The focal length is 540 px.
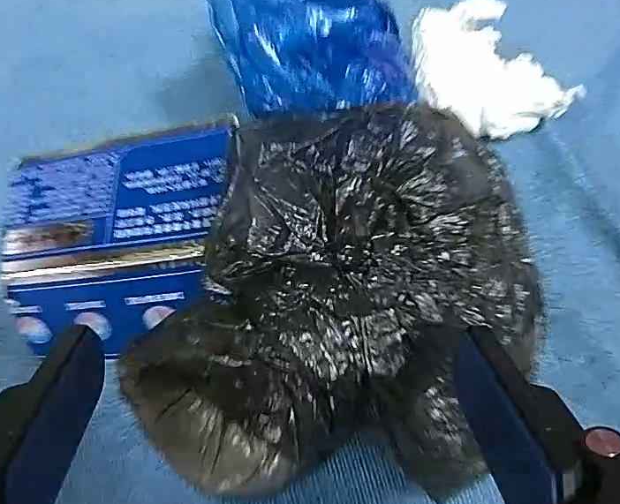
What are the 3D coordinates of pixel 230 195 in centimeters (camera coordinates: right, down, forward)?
(-2.1, -1.5, 14.0)

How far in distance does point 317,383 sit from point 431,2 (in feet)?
0.81

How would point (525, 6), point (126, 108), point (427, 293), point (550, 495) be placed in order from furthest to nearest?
point (525, 6)
point (126, 108)
point (427, 293)
point (550, 495)

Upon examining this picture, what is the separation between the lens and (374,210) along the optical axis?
0.14 meters

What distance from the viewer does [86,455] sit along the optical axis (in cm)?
15.4

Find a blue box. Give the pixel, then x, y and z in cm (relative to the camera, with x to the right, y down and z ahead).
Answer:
[108,221], at (-6.4, -0.9, 16.5)

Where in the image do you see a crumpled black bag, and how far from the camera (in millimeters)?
(347, 254), 135 millimeters

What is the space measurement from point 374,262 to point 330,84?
0.214 ft

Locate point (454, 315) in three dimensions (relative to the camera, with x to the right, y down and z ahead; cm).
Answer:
(3.6, 1.6, 13.3)

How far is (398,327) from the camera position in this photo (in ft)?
0.43

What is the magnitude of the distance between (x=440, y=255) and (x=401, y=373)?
0.103 ft

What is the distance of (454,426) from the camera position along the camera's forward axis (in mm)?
125

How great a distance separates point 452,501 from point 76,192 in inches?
6.20

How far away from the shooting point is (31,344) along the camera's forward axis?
172mm

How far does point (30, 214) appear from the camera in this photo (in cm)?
17.1

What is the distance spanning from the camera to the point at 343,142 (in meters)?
0.14

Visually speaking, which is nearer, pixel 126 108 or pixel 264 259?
pixel 264 259

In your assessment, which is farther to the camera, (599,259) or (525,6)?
(525,6)

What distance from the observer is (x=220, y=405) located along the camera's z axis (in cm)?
12.7
